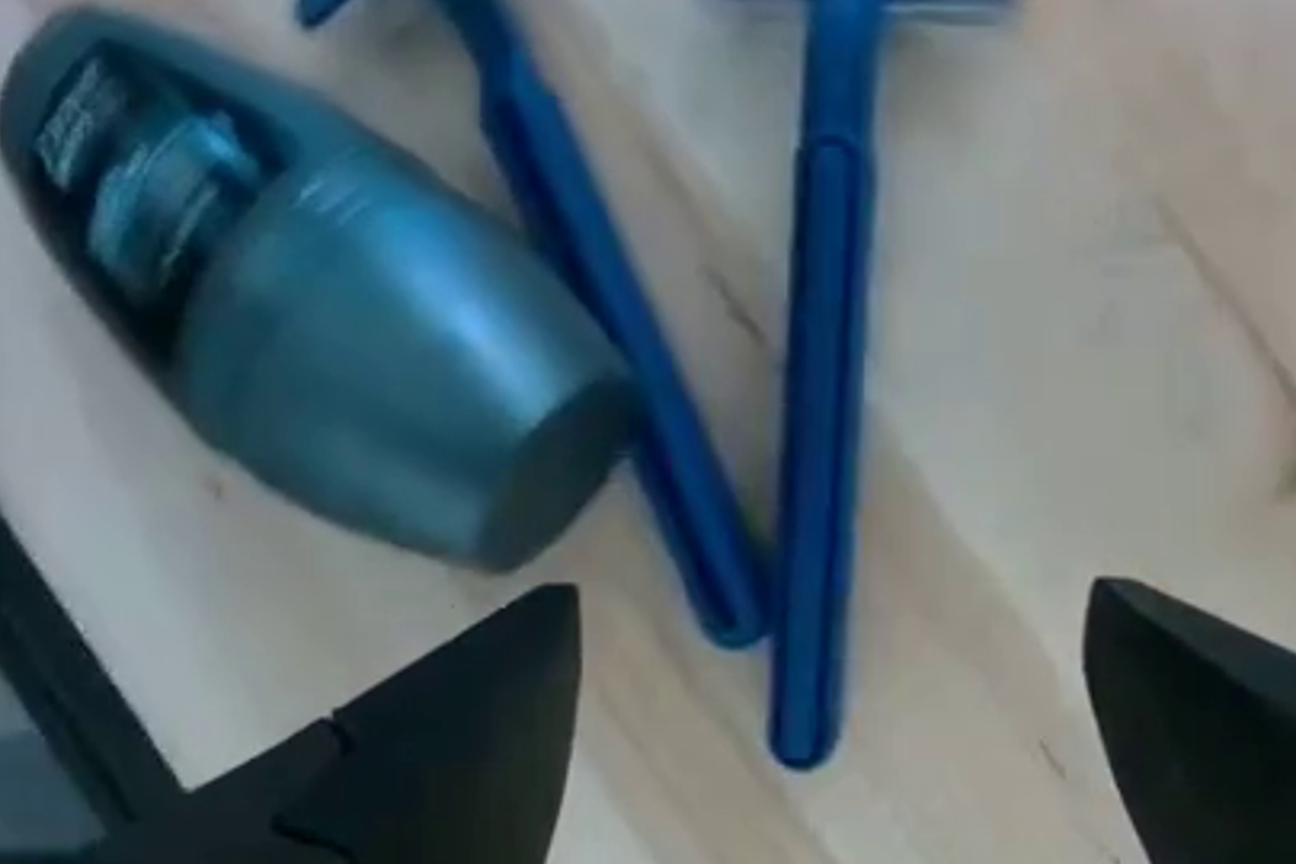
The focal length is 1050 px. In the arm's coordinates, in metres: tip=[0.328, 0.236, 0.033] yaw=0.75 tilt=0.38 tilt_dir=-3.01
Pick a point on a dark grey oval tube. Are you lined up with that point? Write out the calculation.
Dark grey oval tube: at (299, 292)
Going straight down, the gripper lands at: (921, 559)
Error right in the picture: about -0.066 m
Error up in the picture: about 0.037 m
Picture right, in the arm's axes = (cos(yaw), sin(yaw)) = (cos(0.75), sin(0.75)) = (0.732, 0.682)
Picture up, in the arm's axes = (-sin(yaw), cos(yaw)) = (-0.682, 0.732)
Move = error right * picture right + error up * picture up = -0.066 * (0.732, 0.682) + 0.037 * (-0.682, 0.732) = (-0.074, -0.018) m
Goal = tip + move = (0.328, 0.236) + (-0.074, -0.018) = (0.254, 0.218) m
Length of the move = sqrt((-0.074)^2 + (-0.018)^2) = 0.076 m
Lined up (within 0.02 m)? 0.076 >= 0.02, so no
